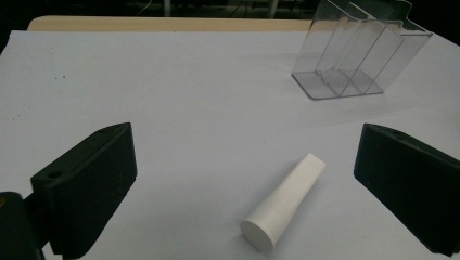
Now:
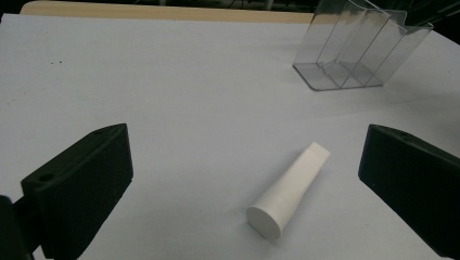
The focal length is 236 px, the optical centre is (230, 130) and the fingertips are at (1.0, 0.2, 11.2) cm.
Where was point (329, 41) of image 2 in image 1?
[327, 49]
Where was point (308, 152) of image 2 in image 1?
[303, 163]
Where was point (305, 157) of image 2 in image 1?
[300, 169]
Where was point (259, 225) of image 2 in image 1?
[253, 238]
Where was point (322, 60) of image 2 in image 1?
[321, 68]
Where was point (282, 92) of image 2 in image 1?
[280, 102]
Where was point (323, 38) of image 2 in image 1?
[322, 46]
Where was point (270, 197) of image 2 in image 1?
[263, 211]
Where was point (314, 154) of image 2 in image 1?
[309, 165]
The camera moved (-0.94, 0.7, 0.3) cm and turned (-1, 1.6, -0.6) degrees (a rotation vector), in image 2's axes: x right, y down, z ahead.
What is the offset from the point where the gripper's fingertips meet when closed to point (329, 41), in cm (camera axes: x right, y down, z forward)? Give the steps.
Same point in image 1: (327, 49)
Lens distortion: small
Without the rotation = (327, 49) rotated by (1, -1.6, 0.6) degrees = (321, 46)
Disparity in x = 321 - 329 = -8 px, too small to triangulate
Depth ≈ 27.2 cm
Right of the camera = (x - centre x) · depth / focal length = (329 - 230) · 27.2 / 236 = 11.4 cm
Down from the camera = (y - centre y) · depth / focal length = (41 - 130) · 27.2 / 236 = -10.3 cm
From the fingertips = (right, down, depth) - fingertips = (11.4, -10.3, 27.2) - (1.0, 0.2, 11.2) = (10.4, -10.5, 16.0) cm
Between the fingers? no
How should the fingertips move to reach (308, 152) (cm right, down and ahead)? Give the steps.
Same point in image 1: (303, 163)
Lens distortion: small
Without the rotation = (303, 163) rotated by (1, -1.6, 0.6) degrees = (295, 159)
Disparity in x = 295 - 308 = -13 px
Pixels from centre = 295 - 230 = 65 px
Depth = (focal length · move right - pixels from centre · move ahead) / disparity = (236 · (-0.94) - 65 · 0.3) / (-13) = (-221.84 - 19.5) / (-13) = -241.34 / (-13) = 18.6 cm
Right of the camera = (x - centre x) · depth / focal length = (308 - 230) · 18.6 / 236 = 6.1 cm
Down from the camera = (y - centre y) · depth / focal length = (152 - 130) · 18.6 / 236 = 1.7 cm
From the fingertips = (right, down, depth) - fingertips = (6.1, 1.7, 18.6) - (1.0, 0.2, 11.2) = (5.1, 1.5, 7.4) cm
Between the fingers? no
